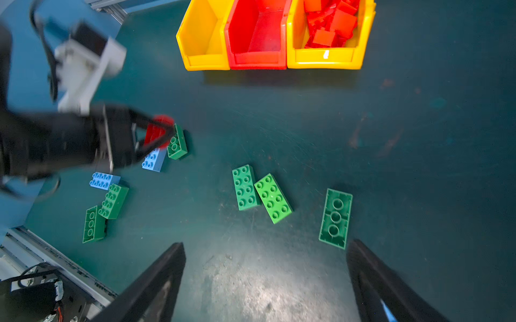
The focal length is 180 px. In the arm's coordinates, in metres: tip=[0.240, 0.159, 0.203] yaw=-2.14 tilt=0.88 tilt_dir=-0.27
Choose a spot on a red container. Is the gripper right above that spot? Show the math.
Red container: at (255, 30)
Where the gripper would land: (300, 233)
Error right in the picture ≈ -0.065 m
Error up in the picture ≈ 0.395 m
Picture right, in the arm's axes = (cos(yaw), sin(yaw)) = (cos(-2.14), sin(-2.14)) = (-0.539, -0.842)
Picture up, in the arm's axes = (-sin(yaw), cos(yaw)) = (0.842, -0.539)
Move = error right × picture right + error up × picture up = -0.065 × (-0.539, -0.842) + 0.395 × (0.842, -0.539) = (0.368, -0.158) m
New position = tip + move = (0.240, 0.159) + (0.368, -0.158) = (0.608, 0.001) m
Distance to move = √(0.368² + (-0.158)²) = 0.400 m
Lined up (within 0.02 m)? 0.400 ≥ 0.02, so no
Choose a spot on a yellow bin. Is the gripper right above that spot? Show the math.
Yellow bin: at (339, 58)
Where the gripper would land: (300, 233)
Error right in the picture ≈ 0.086 m
Error up in the picture ≈ 0.241 m
Picture right, in the arm's axes = (cos(yaw), sin(yaw)) = (cos(-2.14), sin(-2.14)) = (-0.539, -0.842)
Picture up, in the arm's axes = (-sin(yaw), cos(yaw)) = (0.842, -0.539)
Move = error right × picture right + error up × picture up = 0.086 × (-0.539, -0.842) + 0.241 × (0.842, -0.539) = (0.157, -0.202) m
New position = tip + move = (0.240, 0.159) + (0.157, -0.202) = (0.397, -0.043) m
Distance to move = √(0.157² + (-0.202)²) = 0.256 m
Lined up (within 0.02 m)? 0.256 ≥ 0.02, so no
